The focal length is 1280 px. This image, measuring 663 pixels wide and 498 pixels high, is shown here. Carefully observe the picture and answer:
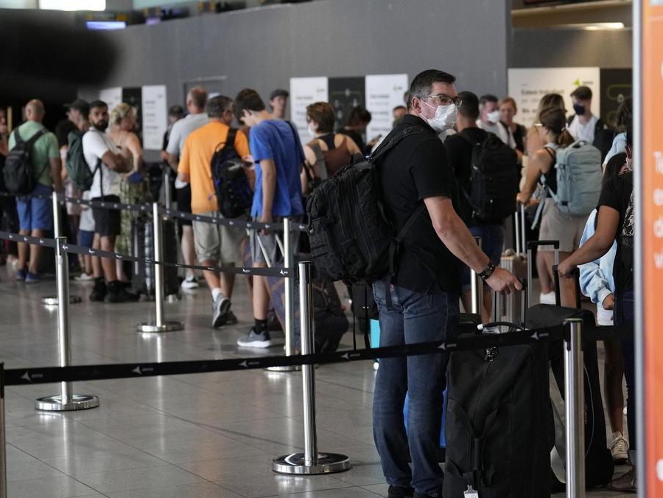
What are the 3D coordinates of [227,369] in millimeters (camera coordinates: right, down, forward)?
(-351, 408, 4343)

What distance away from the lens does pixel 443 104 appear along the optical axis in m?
5.14

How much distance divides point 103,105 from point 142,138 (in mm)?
9651

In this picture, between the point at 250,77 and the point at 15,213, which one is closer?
the point at 15,213

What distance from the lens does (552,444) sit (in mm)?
4847

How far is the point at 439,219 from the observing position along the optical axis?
4.89 m

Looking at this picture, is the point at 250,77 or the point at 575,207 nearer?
the point at 575,207

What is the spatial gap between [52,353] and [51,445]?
9.40 feet

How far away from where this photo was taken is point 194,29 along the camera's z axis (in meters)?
19.5

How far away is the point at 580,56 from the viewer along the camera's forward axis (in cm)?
1433

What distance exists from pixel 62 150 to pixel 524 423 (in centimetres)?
1013

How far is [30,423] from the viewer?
7.12 m

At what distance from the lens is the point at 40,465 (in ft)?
20.2

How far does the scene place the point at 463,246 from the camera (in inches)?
193

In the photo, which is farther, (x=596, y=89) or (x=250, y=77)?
(x=250, y=77)

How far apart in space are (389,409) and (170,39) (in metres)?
15.7

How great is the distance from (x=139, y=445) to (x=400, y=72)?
9.33 metres

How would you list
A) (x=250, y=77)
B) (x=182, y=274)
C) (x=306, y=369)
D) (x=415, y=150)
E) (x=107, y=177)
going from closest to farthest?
(x=415, y=150), (x=306, y=369), (x=107, y=177), (x=182, y=274), (x=250, y=77)

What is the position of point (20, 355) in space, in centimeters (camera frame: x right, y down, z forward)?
(-226, 77, 934)

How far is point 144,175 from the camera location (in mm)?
11893

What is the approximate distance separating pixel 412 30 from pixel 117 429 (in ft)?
29.4

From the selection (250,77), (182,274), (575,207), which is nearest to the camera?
(575,207)

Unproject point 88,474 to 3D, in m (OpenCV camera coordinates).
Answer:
(-1.13, 1.05, 5.98)
